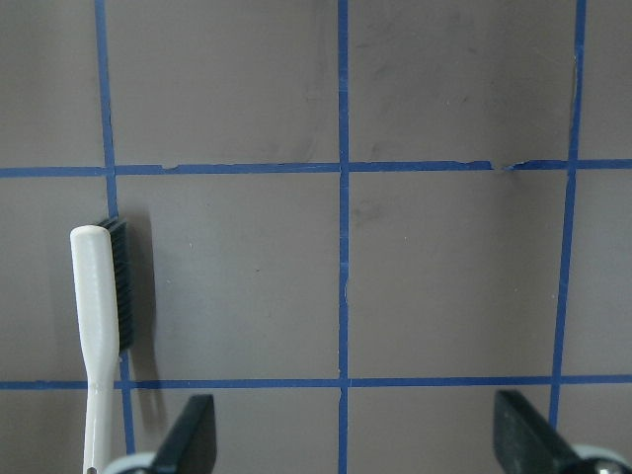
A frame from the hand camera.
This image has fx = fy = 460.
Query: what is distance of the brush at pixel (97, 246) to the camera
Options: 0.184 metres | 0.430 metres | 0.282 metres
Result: 0.430 metres
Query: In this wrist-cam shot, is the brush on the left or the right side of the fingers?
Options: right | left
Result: left
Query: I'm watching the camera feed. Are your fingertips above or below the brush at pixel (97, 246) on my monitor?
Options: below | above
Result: below
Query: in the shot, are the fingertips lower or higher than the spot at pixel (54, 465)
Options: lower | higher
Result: higher
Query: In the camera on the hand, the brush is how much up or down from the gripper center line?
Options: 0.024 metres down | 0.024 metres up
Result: 0.024 metres up
